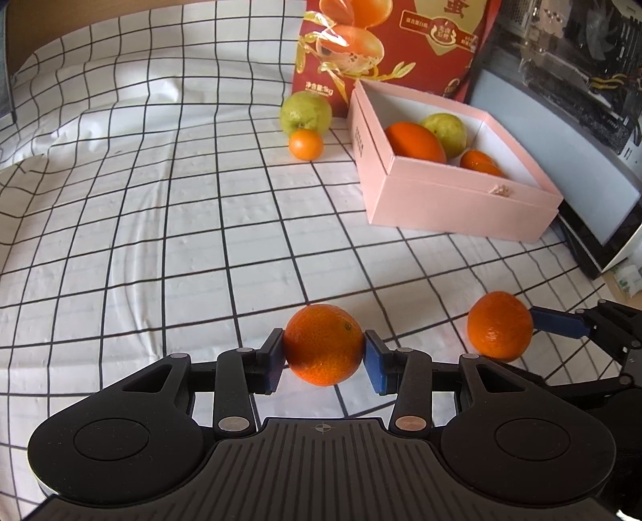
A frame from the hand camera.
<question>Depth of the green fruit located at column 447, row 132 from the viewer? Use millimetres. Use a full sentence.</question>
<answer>The green fruit located at column 447, row 132 appears at a camera distance of 299 millimetres.</answer>
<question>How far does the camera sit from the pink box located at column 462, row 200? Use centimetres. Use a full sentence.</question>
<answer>Seen from the camera, the pink box located at column 462, row 200 lies at a depth of 22.3 centimetres.</answer>
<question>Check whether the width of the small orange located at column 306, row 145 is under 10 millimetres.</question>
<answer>No.</answer>
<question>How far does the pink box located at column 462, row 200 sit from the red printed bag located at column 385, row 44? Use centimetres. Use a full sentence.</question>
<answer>The direct distance between the red printed bag located at column 385, row 44 and the pink box located at column 462, row 200 works out to 22.6 centimetres.</answer>
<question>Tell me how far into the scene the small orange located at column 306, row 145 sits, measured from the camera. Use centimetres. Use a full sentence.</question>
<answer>The range from the camera to the small orange located at column 306, row 145 is 27.6 centimetres.</answer>
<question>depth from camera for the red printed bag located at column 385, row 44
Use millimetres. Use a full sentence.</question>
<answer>The red printed bag located at column 385, row 44 has a depth from the camera of 286 millimetres.</answer>
